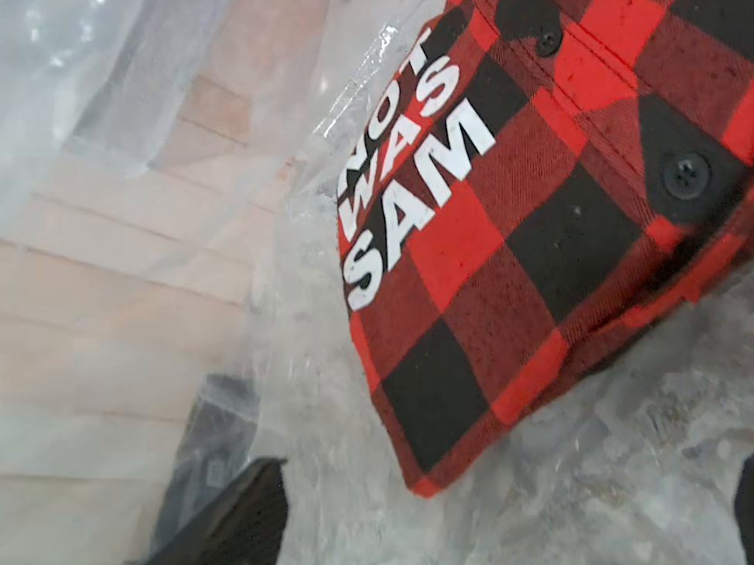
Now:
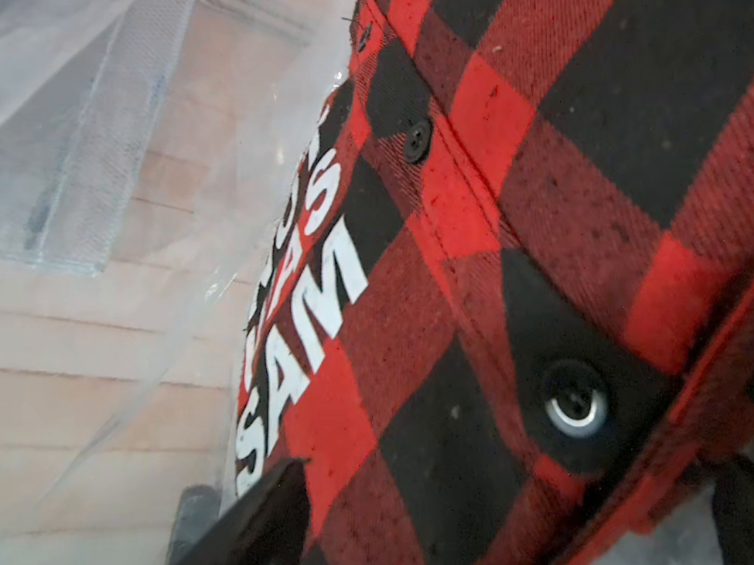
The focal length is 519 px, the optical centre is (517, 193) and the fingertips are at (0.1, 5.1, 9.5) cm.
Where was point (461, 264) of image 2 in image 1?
[599, 112]
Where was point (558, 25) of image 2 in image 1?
out of view
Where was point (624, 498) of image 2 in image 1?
[708, 250]
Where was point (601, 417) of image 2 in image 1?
[702, 188]
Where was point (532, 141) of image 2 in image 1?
[663, 28]
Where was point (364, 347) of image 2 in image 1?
[492, 182]
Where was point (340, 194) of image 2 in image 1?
[462, 84]
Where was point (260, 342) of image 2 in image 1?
[370, 198]
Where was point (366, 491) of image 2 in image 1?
[493, 273]
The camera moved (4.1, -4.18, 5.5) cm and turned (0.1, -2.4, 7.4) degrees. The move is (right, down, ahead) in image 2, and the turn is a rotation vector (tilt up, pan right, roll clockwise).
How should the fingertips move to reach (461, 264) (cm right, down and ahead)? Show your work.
In image 1: (599, 112)
Lens distortion: small, but non-square pixels can throw off triangulation
Depth: about 11.5 cm
Right of the camera = (x - centre x) * depth / focal length = (461 - 517) * 11.5 / 519 = -1.2 cm
Down from the camera = (y - centre y) * depth / focal length = (264 - 193) * 11.5 / 519 = 1.6 cm
From the fingertips = (right, down, depth) - fingertips = (-1.2, 1.6, 11.5) - (0.1, 5.1, 9.5) = (-1.3, -3.5, 2.0) cm
Between the fingers? no
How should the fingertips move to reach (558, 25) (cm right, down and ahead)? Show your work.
In image 1: out of view, so can't triangulate
Depth: about 10.9 cm
Right of the camera: about 0.9 cm
Down from the camera: about -3.3 cm
From the fingertips = (right, down, depth) - fingertips = (0.9, -3.3, 10.9) - (0.1, 5.1, 9.5) = (0.8, -8.4, 1.4) cm
Between the fingers? no
